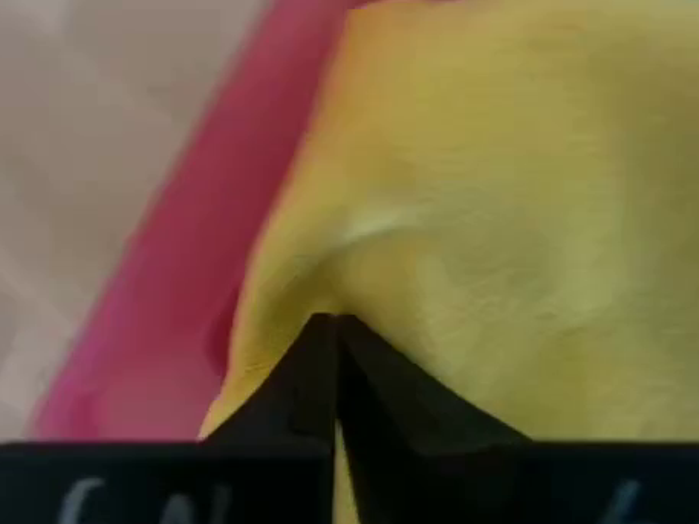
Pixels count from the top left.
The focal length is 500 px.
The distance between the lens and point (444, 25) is 0.11 m.
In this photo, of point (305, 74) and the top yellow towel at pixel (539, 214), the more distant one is point (305, 74).
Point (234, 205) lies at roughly 0.16 m from the camera.
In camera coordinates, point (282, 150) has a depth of 0.15 m.
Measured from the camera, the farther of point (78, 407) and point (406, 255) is point (78, 407).
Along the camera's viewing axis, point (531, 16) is 0.11 m out.
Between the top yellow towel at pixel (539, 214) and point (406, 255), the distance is 0.03 m.
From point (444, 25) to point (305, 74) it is 0.05 m.
